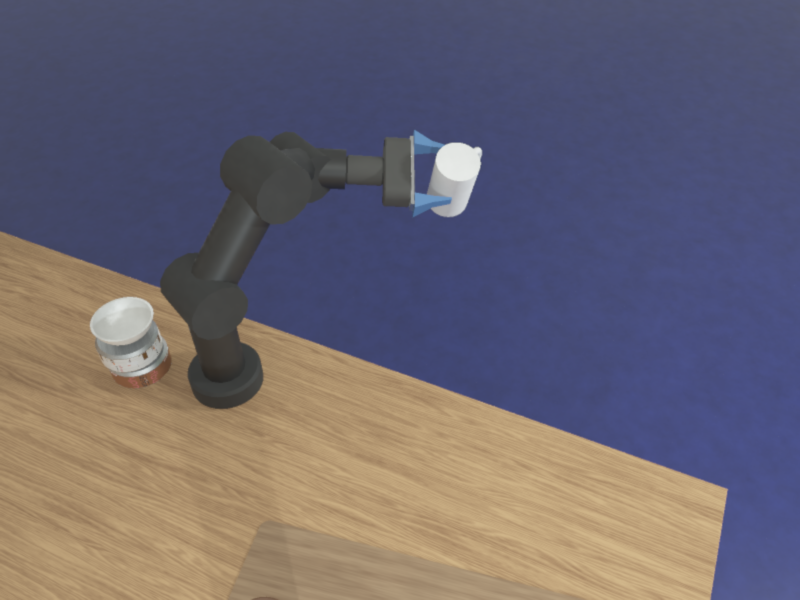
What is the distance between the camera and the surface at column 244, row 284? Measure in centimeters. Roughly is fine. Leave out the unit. 237
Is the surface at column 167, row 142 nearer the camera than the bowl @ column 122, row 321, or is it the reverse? bowl @ column 122, row 321
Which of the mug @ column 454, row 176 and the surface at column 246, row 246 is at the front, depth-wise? surface at column 246, row 246
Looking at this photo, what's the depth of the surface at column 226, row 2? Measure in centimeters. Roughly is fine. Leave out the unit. 394
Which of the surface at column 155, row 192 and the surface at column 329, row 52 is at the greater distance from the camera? surface at column 329, row 52
